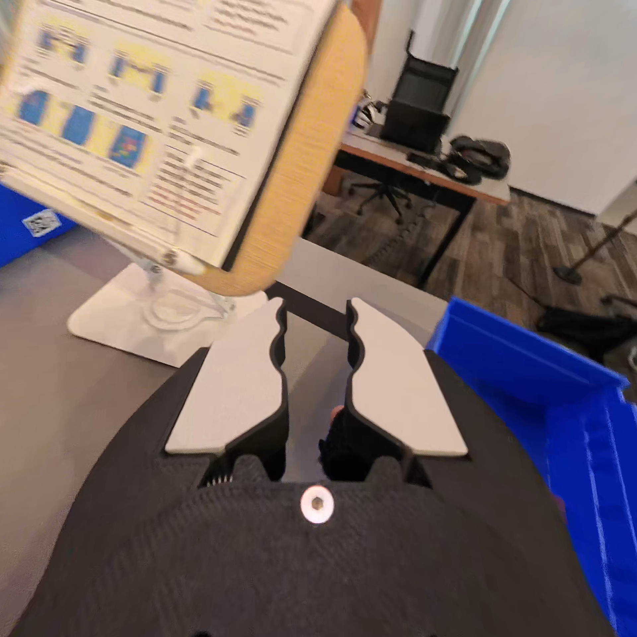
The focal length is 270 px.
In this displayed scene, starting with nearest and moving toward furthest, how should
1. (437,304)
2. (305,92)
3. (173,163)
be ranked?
(305,92)
(173,163)
(437,304)

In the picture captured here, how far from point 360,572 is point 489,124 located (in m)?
4.579

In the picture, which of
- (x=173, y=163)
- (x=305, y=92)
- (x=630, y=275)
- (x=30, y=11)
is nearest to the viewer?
(x=305, y=92)

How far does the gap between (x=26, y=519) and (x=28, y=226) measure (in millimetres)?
394

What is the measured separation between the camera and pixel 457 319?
363 mm

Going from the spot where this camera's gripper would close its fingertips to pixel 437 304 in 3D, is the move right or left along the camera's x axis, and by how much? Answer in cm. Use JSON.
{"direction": "right", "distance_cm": 22.0}

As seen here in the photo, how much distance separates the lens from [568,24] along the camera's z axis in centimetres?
259.8

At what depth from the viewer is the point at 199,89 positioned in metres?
0.217

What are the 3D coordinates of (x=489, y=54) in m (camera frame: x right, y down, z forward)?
(1.874, -2.892, 2.928)

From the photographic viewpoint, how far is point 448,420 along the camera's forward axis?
70 mm

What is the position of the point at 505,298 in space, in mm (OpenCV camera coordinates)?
(1506, -159, 2157)

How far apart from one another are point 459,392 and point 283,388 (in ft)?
0.168

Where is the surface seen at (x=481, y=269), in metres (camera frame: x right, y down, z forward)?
(1.442, -0.437, 2.369)

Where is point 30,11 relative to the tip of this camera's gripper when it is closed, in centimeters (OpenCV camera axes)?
(-26.6, -27.6, 10.3)

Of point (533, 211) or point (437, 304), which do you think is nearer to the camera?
point (437, 304)

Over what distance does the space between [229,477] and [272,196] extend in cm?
19.8

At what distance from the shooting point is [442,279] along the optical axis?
2179 mm

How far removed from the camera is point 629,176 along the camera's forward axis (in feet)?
10.167

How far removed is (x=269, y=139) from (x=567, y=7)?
438.1 centimetres

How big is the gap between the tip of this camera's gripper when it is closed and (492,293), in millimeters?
2476

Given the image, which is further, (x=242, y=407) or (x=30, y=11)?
(x=30, y=11)

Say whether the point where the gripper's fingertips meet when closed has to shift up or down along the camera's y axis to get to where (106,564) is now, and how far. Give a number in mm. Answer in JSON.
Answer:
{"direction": "down", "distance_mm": 47}

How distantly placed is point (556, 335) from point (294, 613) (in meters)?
2.605

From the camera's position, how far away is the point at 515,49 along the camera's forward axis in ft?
9.290

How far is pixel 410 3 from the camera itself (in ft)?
8.545

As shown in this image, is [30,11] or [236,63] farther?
[30,11]

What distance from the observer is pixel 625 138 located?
292.2 cm
